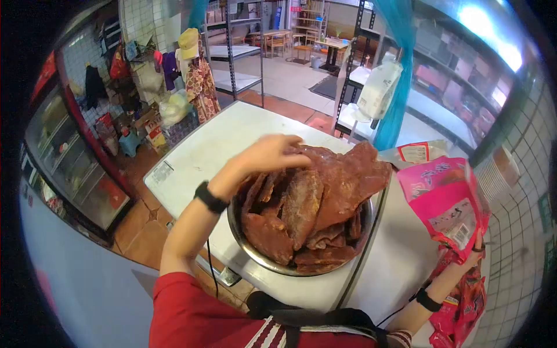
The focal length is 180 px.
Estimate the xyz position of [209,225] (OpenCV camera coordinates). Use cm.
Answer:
(-13.1, 7.4, 25.6)

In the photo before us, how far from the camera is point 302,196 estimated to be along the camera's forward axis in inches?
13.21

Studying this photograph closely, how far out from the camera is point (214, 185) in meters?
0.26

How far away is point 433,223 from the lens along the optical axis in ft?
0.71

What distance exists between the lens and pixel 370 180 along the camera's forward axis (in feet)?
1.04

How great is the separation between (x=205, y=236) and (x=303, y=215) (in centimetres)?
17.6

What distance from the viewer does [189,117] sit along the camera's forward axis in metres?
1.57

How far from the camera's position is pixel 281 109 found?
7.578 feet

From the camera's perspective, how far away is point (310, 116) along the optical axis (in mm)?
2259

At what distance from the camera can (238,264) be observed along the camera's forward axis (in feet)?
1.46

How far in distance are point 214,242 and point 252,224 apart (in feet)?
0.74

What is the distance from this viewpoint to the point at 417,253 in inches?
18.74

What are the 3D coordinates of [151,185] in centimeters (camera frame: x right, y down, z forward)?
(-59.9, 2.7, 58.9)

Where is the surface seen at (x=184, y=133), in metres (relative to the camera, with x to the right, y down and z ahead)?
(-1.135, -0.476, 1.602)
